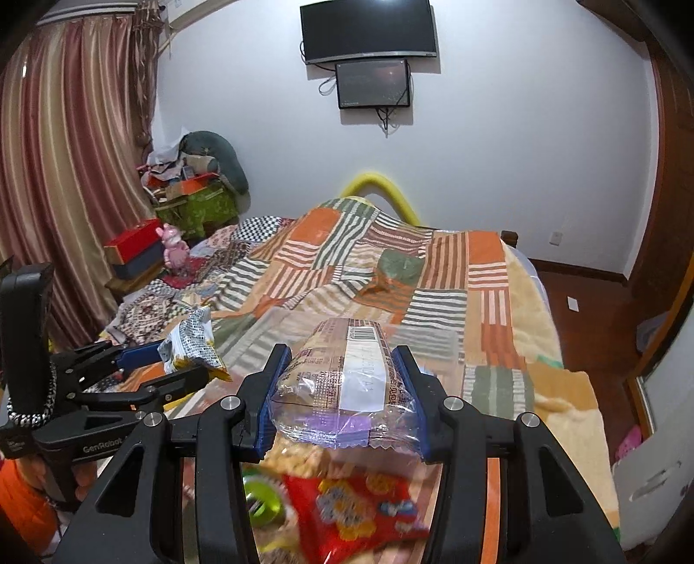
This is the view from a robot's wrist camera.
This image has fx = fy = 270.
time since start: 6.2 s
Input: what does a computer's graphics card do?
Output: it handles drawing the images that show up on the screen.
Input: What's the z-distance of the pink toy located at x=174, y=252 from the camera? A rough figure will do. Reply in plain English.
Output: 99 cm.
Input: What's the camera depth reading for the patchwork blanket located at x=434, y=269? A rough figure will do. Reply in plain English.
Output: I'd estimate 64 cm.
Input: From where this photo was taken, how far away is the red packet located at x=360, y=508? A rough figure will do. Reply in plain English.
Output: About 16 cm from the camera.
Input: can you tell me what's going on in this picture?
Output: a black gripper is holding a clear-wrapped snack over a bed with other packets on it, in a room with striped curtains and a screen on the wall.
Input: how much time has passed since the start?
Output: 6.2 seconds
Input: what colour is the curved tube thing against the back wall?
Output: it's yellow.
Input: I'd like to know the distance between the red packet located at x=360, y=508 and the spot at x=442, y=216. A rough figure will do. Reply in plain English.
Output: It's about 161 cm.
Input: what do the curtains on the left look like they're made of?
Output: some kind of fabric
